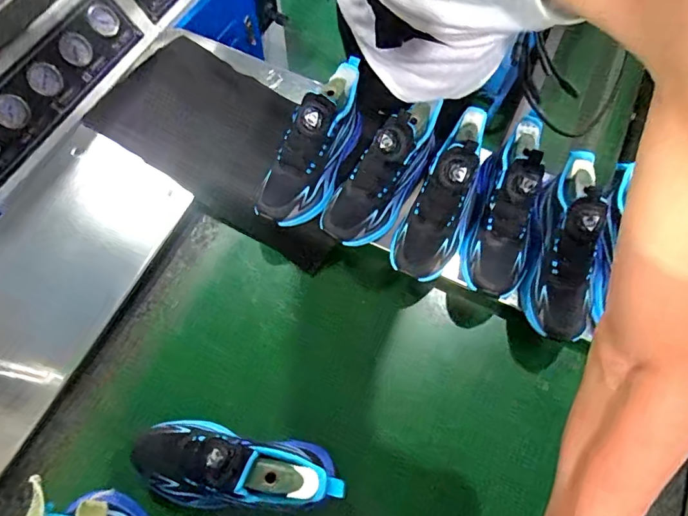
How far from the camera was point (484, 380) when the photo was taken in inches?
24.51

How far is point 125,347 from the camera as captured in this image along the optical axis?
609mm

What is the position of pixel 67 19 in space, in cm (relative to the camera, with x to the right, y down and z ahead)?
(-48.5, -41.8, 77.0)

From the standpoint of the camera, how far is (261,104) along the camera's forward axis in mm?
745

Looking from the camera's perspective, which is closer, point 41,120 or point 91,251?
point 91,251

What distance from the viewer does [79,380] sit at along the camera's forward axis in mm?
585

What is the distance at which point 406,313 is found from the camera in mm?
657

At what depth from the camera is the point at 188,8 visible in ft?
3.037

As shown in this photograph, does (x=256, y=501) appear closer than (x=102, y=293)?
Yes

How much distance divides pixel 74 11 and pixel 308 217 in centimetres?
58.4

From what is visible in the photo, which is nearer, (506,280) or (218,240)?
(506,280)

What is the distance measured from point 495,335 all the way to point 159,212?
531mm

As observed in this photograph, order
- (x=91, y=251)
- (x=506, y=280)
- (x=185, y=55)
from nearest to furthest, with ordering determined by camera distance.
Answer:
(x=506, y=280)
(x=91, y=251)
(x=185, y=55)

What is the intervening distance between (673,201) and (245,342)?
0.538m

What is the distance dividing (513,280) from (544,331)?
7.6cm

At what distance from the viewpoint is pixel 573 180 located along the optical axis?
1.905 feet

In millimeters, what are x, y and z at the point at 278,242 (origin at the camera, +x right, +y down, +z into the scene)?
(-103, -24, 693)

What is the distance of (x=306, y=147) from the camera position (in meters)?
0.605

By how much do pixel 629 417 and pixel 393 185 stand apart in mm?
396

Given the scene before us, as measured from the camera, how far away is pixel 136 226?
656mm

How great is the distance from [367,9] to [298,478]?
0.547 m

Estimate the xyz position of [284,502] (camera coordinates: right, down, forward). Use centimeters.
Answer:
(-6.2, 25.4, 45.8)

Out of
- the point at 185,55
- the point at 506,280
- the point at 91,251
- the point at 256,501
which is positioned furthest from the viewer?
the point at 185,55
